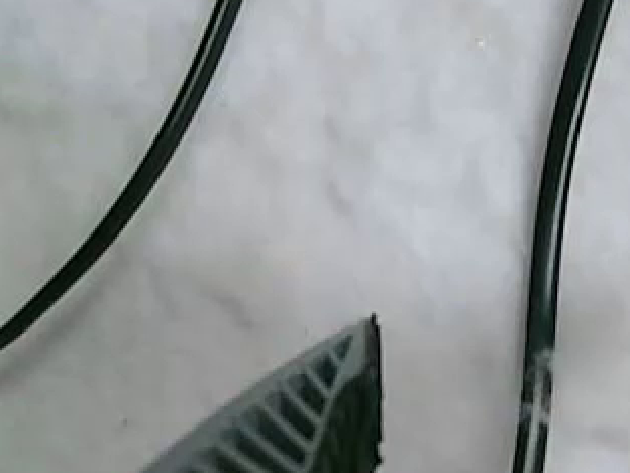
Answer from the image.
Could you estimate how far pixel (366,186) is from the camera, in mm? Number only. 160
Range to pixel (126,237), in mm? Number only. 173
the depth at pixel (93,401), in mm? Number only. 174
Tell me the distance from the viewpoint to pixel (271,292). (in mm) Number only. 164
